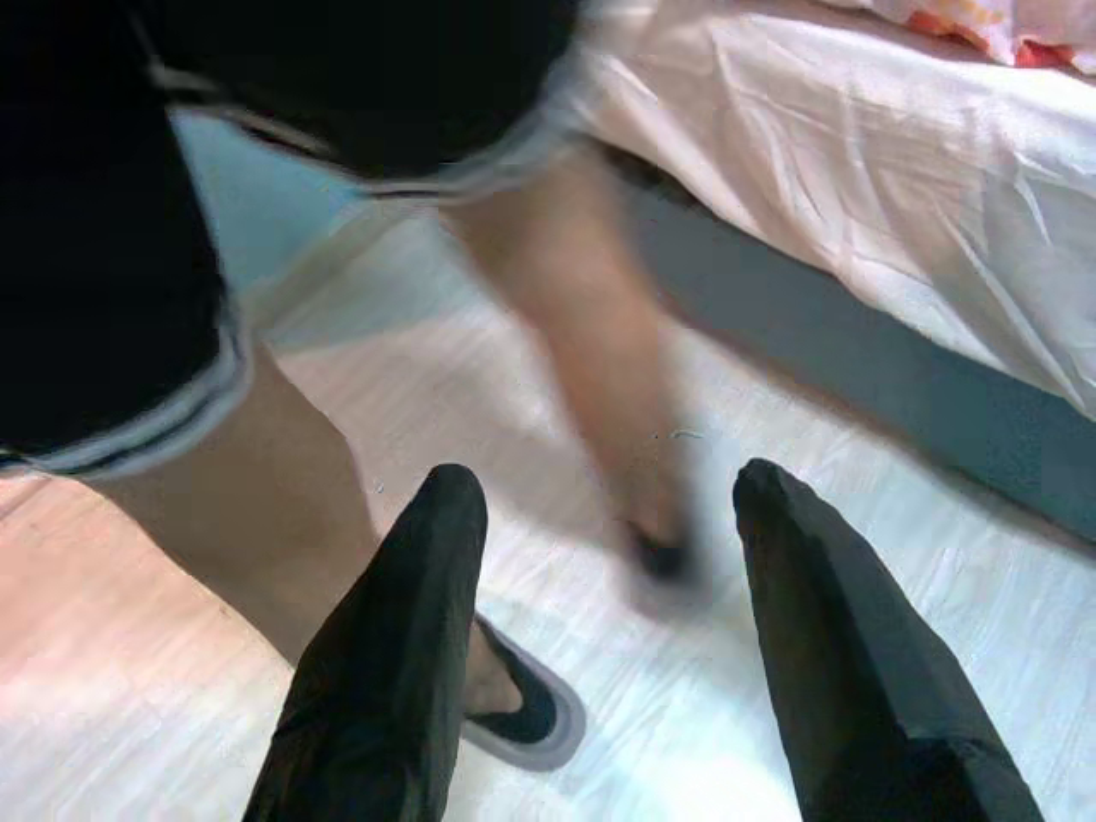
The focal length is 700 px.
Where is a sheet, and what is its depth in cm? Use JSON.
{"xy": [918, 170], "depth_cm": 53.6}
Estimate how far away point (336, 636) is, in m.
0.070
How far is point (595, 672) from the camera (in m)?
0.667
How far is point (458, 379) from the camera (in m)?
0.875
